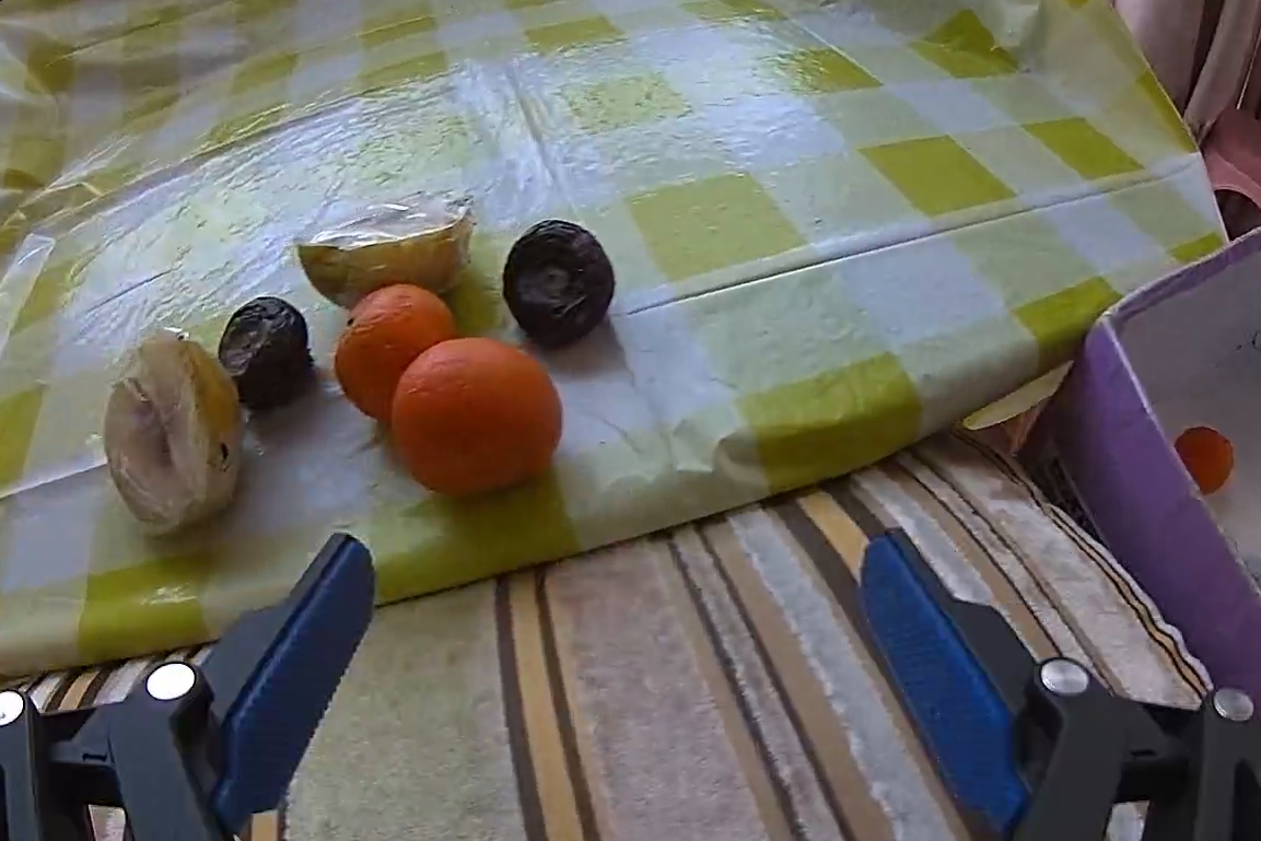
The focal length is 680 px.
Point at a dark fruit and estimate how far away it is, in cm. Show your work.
Position in the image: (558, 281)
Opposite edges: (527, 231), (588, 332)
Apparent size = sqrt((588 - 527)^2 + (332 - 231)^2) = 118 px
Physical size: about 3.9 cm
Distance = focal length * physical size / apparent size = 680 * 3.9 / 118 = 22.5 cm
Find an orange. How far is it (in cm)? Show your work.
Position in the image: (473, 409)
Opposite edges: (392, 416), (561, 416)
Apparent size = 561 - 392 = 169 px
Physical size: about 4.3 cm
Distance = focal length * physical size / apparent size = 680 * 4.3 / 169 = 17.3 cm
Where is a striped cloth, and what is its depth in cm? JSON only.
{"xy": [619, 805], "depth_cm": 10.9}
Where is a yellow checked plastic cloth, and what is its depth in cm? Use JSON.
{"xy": [868, 148], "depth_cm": 28.9}
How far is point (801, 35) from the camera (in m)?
0.383
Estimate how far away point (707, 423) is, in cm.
19.5
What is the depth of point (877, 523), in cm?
17.6
